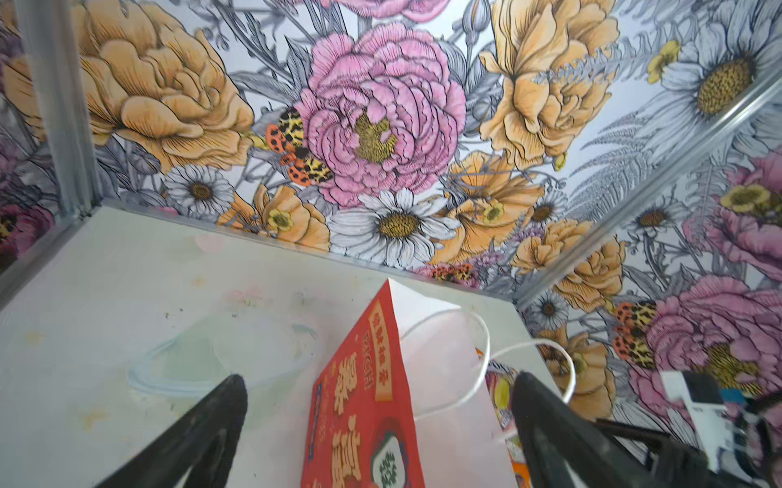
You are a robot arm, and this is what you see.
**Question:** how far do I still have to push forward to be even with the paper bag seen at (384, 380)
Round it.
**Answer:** approx. 12 centimetres

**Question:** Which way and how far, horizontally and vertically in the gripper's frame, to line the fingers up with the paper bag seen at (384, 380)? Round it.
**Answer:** right 1 centimetre / down 15 centimetres

